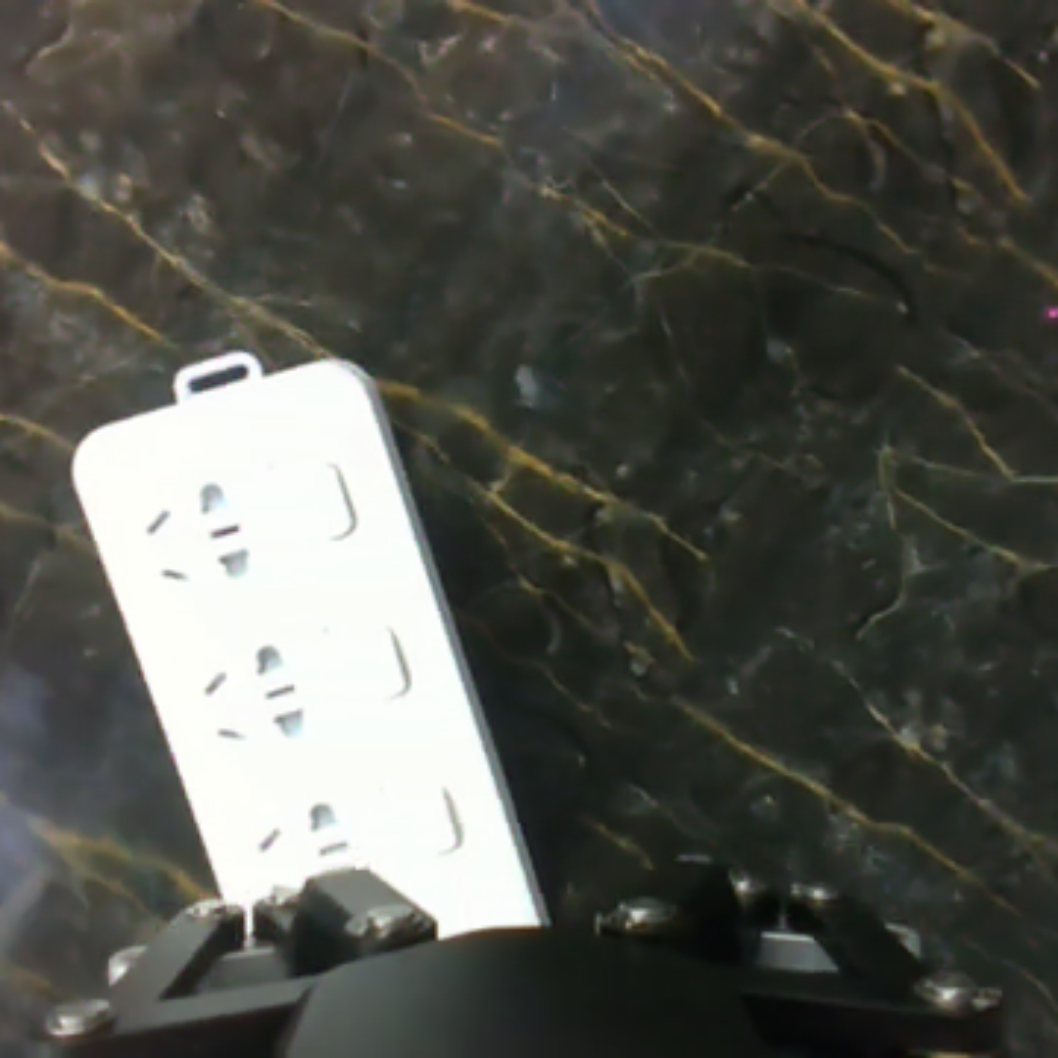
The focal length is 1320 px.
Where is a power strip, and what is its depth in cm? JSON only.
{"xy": [254, 524], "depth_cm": 32.0}
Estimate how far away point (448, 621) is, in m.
0.331
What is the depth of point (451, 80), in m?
0.337
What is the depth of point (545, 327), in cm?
34.5
